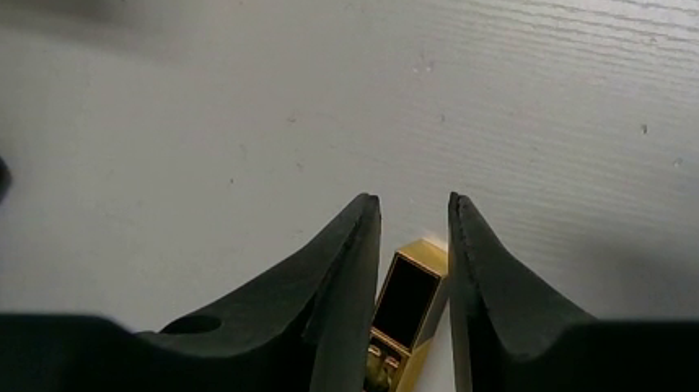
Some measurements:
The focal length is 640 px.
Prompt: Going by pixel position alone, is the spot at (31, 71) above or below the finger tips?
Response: above

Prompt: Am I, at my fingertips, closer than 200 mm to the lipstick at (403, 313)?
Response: yes

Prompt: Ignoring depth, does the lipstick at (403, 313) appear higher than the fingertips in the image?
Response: no

